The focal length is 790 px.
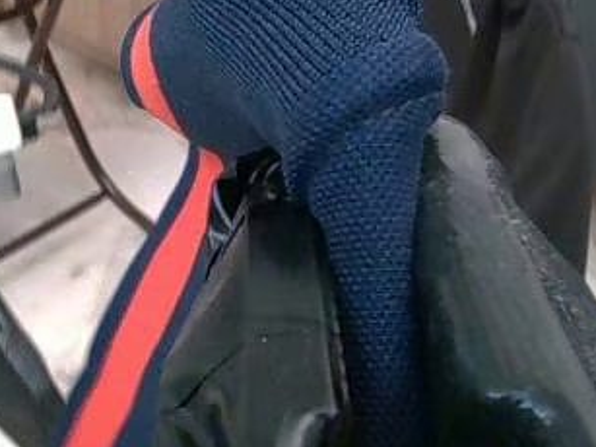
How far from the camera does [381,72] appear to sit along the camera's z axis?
0.226ft

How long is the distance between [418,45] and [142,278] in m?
0.075

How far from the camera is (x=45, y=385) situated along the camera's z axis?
0.239 meters

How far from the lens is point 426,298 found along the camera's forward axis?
6.3 centimetres

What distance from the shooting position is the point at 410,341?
64mm

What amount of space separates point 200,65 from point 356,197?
2.8 cm

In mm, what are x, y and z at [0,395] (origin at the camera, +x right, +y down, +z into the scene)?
(-90, 52, 236)

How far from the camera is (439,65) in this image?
73mm

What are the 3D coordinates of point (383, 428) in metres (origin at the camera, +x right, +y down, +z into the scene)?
(0.007, 0.016, 0.063)

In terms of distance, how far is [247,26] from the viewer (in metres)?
0.076

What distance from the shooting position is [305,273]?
0.064 m

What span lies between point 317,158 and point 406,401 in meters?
0.022

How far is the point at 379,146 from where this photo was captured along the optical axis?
6.8 cm

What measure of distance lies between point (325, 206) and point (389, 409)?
0.018 meters

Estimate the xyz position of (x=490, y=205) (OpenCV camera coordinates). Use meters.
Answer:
(0.017, -0.002, 0.070)

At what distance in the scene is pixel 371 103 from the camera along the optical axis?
6.8cm
